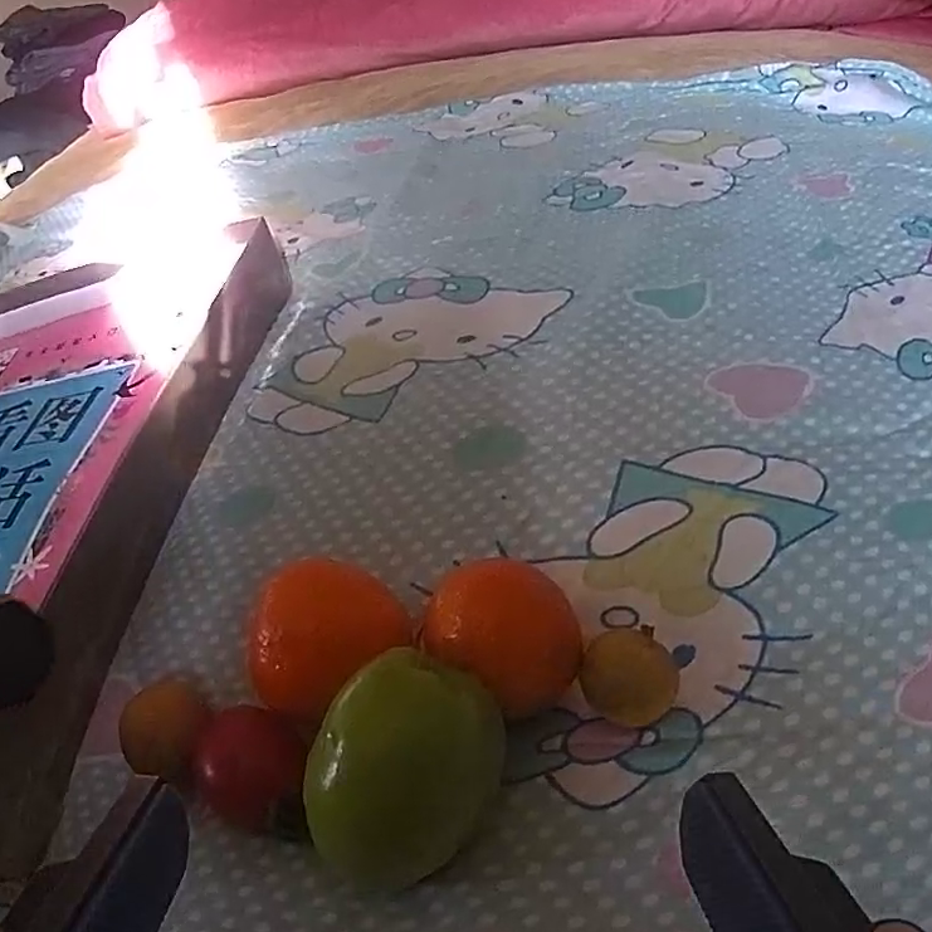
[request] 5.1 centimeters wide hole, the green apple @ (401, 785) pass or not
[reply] yep
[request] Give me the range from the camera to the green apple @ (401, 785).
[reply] 14.5 centimeters, roughly.
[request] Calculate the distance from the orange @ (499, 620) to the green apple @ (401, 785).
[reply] Close to 4.4 centimeters.
